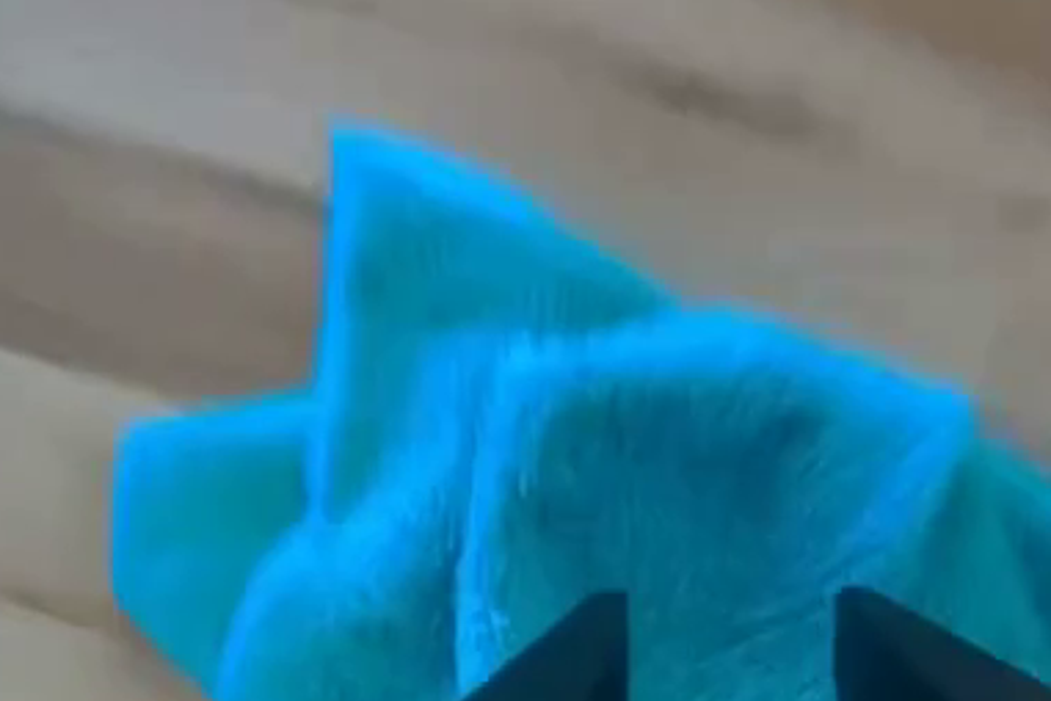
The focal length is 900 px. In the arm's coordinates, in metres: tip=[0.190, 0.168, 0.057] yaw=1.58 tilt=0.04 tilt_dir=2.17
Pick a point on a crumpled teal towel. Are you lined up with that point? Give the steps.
Crumpled teal towel: pixel (671, 500)
Going straight down, the gripper lands at: (724, 551)
Offset right in the picture ≈ -0.008 m
Offset up in the picture ≈ 0.008 m
Picture right, in the arm's axes = (cos(yaw), sin(yaw)) = (cos(1.58), sin(1.58)) = (-0.009, 1.000)
Picture up, in the arm's axes = (-sin(yaw), cos(yaw)) = (-1.000, -0.009)
Move = offset right · picture right + offset up · picture up = -0.008 · (-0.009, 1.000) + 0.008 · (-1.000, -0.009) = (-0.008, -0.008) m
Goal = tip + move = (0.190, 0.168) + (-0.008, -0.008) = (0.182, 0.160) m
Length of the move = √((-0.008)² + (-0.008)²) = 0.011 m
Lined up (within 0.02 m)? 0.011 < 0.02, so yes
